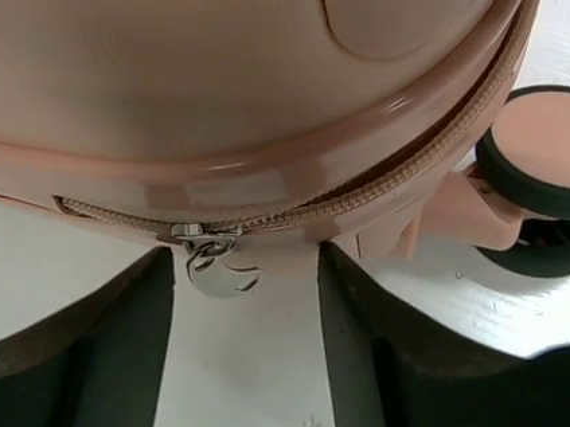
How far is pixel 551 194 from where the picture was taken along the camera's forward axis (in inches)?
6.64

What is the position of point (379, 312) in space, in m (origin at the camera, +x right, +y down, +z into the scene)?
(0.016, 0.017, 0.095)

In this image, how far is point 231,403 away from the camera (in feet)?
0.71

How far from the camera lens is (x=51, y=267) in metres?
0.25

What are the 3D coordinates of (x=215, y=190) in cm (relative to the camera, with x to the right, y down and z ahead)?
(-1.3, -0.4, 9.6)

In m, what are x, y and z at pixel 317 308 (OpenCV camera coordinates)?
(0.013, 0.039, 0.224)

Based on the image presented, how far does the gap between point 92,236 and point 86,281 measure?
0.02 m

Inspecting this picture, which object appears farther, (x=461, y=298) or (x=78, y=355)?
(x=461, y=298)

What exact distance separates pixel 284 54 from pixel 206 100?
0.01 metres

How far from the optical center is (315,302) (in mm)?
225

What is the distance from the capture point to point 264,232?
11.7 centimetres

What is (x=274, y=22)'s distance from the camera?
7.5 centimetres

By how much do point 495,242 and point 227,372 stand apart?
0.382ft

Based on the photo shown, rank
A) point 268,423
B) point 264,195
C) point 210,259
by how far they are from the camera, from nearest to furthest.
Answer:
point 264,195
point 210,259
point 268,423

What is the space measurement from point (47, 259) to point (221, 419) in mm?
115

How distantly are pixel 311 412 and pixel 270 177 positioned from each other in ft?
0.47

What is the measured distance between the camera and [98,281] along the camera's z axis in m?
0.25

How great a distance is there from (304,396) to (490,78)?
0.481ft

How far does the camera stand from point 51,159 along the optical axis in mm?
97

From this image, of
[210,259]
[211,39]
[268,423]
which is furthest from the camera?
[268,423]

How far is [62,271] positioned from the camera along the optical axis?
9.91 inches

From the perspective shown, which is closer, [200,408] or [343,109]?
[343,109]
